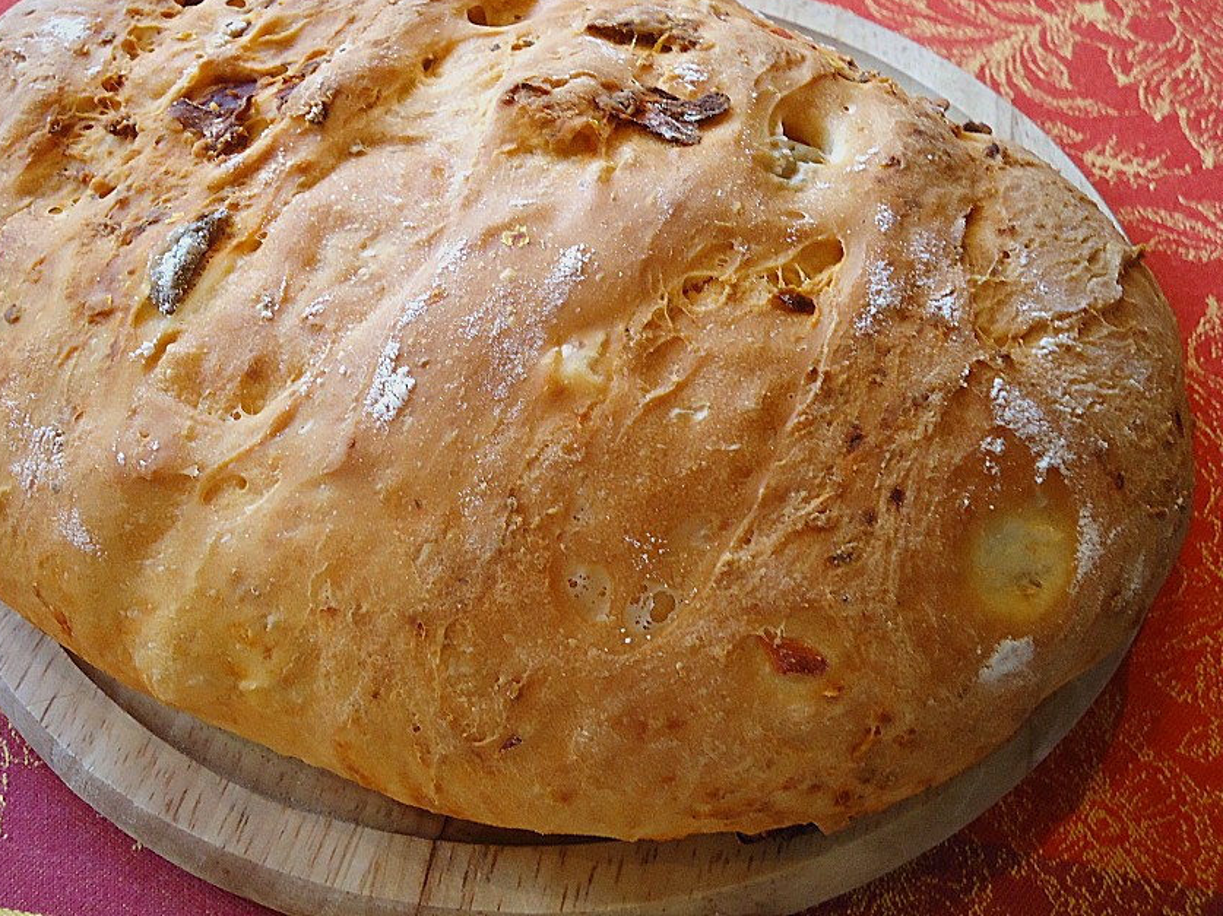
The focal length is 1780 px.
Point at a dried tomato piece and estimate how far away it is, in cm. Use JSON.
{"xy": [667, 111], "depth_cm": 43.0}
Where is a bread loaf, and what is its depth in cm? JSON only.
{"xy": [515, 371], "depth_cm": 39.7}
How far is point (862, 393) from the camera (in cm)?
39.2
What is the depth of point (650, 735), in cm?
38.4
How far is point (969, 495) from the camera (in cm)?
38.8
